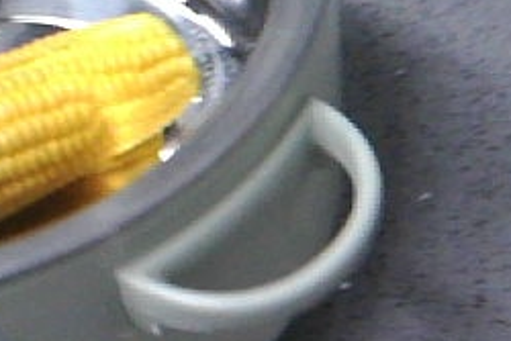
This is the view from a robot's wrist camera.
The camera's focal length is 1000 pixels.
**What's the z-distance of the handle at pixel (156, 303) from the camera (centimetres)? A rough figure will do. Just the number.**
23

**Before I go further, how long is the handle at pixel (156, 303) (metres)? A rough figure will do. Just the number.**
0.07

